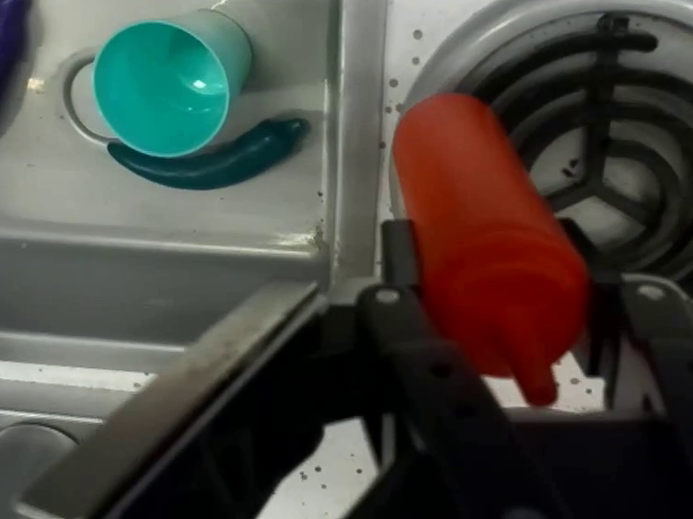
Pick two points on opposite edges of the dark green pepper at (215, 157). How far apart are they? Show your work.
Physical size ~ 7.8 cm
Opposite edges: (131, 171), (298, 145)
Size in the image = sqrt((298 - 131)**2 + (171 - 145)**2) = 169 px
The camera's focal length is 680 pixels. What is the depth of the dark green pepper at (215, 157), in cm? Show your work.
Depth = focal length * physical size / size in the image = 680 * 7.8 / 169 = 31.4 cm
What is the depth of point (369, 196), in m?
0.24
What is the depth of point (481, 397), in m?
0.09
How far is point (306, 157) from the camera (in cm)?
31.0
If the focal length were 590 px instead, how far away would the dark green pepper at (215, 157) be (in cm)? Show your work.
Depth = focal length * physical size / size in the image = 590 * 7.8 / 169 = 27.2 cm
